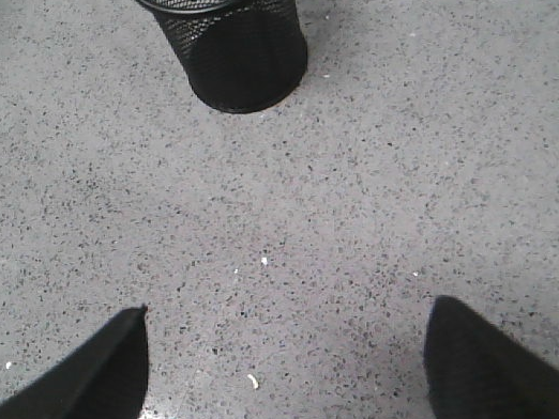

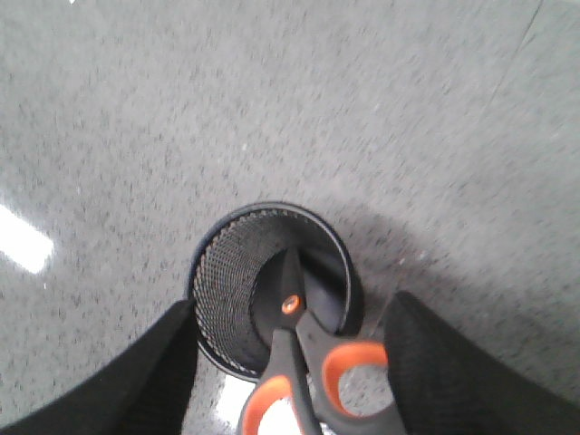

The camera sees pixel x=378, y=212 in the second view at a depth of 31.8 cm.
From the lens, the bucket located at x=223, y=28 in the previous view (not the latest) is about 26.4 cm away.
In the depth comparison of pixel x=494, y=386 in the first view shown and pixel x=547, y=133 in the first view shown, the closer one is pixel x=494, y=386 in the first view shown.
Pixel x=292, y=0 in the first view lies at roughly 29.8 cm from the camera.
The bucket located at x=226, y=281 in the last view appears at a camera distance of 26.6 cm.
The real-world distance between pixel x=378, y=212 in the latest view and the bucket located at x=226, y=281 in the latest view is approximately 12.0 cm.
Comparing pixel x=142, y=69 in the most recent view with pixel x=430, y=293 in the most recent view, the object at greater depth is pixel x=142, y=69 in the most recent view.
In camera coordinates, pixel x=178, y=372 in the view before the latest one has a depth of 28.4 cm.
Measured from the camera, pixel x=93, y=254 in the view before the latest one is 31.8 cm away.
